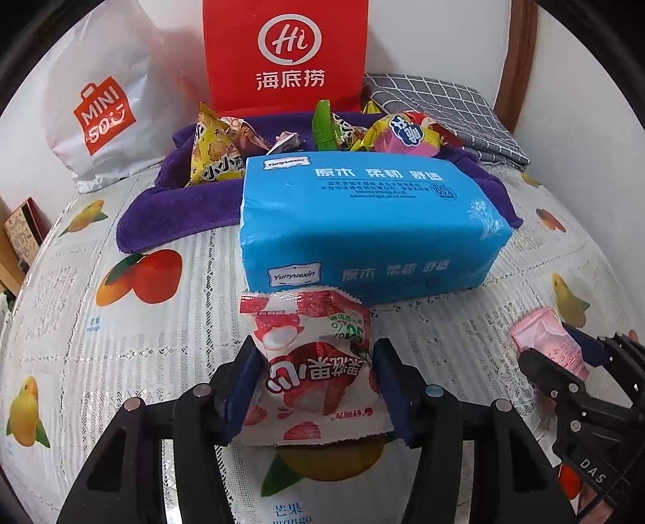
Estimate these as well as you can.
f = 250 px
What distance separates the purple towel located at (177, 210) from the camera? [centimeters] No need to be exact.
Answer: ~16 cm
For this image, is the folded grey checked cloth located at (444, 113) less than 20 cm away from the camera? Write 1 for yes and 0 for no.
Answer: 0
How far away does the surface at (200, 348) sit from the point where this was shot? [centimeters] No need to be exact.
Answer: ~12 cm
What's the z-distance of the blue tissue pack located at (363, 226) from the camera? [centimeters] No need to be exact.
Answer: ~10 cm
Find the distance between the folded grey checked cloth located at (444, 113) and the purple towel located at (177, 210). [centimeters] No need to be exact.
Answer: ~43 cm
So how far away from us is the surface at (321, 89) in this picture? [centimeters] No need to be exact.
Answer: ~28 cm
